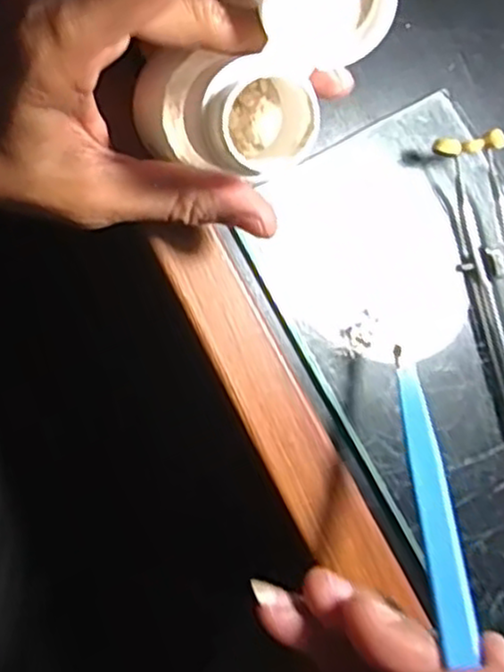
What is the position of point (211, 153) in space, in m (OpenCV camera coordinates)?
(-0.012, -0.054, 0.204)

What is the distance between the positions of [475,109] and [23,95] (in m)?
0.183

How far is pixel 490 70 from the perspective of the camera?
291mm

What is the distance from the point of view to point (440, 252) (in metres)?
0.281

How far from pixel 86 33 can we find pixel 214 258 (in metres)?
0.104

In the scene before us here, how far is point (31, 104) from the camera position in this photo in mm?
188

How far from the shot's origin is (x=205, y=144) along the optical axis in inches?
8.02

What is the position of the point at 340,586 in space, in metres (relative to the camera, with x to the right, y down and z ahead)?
(0.021, 0.065, 0.233)

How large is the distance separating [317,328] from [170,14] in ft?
0.418

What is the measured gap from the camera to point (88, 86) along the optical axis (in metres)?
0.188

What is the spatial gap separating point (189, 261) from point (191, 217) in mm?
31

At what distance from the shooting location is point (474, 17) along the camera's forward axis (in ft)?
0.952

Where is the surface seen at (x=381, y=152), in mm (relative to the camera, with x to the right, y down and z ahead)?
(48, -71, 275)

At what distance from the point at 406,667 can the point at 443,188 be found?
0.154 m

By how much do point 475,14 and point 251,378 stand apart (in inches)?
6.84

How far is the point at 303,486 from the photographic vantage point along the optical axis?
0.871 ft

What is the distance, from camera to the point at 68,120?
0.660 feet

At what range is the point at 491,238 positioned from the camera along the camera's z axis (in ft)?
0.908
